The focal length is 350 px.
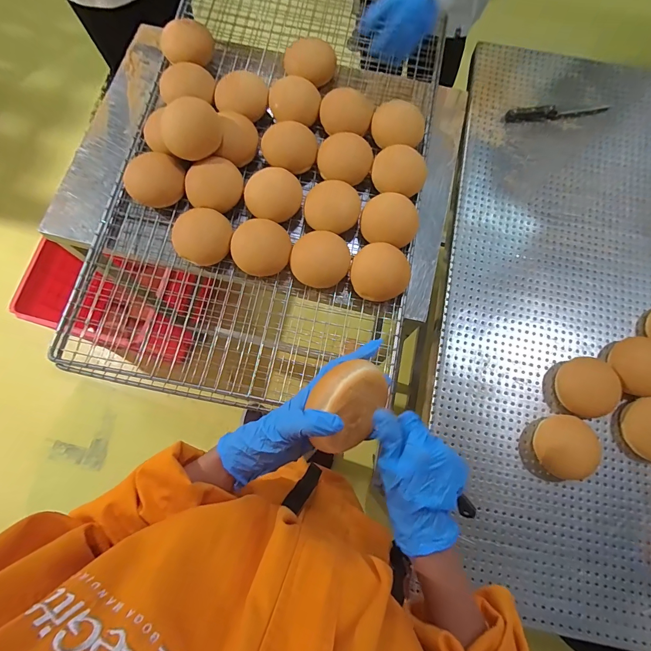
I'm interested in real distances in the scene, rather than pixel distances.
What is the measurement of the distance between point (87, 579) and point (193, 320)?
420mm

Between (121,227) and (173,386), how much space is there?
30.9 centimetres

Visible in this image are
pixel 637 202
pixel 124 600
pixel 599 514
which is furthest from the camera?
pixel 637 202

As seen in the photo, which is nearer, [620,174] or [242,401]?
[242,401]

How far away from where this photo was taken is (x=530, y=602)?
1.583 feet

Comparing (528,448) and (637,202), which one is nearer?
(528,448)

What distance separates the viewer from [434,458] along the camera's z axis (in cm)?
29.7

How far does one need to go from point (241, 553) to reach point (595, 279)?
2.406ft

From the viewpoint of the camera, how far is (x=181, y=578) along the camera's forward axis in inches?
8.79

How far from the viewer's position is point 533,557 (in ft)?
1.644

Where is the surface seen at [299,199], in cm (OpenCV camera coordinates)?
(-4.6, -21.9, 63.1)

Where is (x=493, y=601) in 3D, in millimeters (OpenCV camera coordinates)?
(174, 288, 345)

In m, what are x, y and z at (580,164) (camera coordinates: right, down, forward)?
(0.508, -0.318, 0.716)

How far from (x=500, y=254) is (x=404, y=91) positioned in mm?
390

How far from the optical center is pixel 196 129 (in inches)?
23.80

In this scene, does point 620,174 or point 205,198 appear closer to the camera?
point 205,198

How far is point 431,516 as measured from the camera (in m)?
0.300

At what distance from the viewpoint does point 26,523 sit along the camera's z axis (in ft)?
0.928

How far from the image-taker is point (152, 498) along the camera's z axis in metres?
0.330

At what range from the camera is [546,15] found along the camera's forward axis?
1070mm

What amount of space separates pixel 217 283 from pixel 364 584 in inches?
19.61

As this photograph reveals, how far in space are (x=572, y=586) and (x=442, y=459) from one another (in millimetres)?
426

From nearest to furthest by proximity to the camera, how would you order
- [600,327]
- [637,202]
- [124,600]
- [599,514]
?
[124,600], [599,514], [600,327], [637,202]
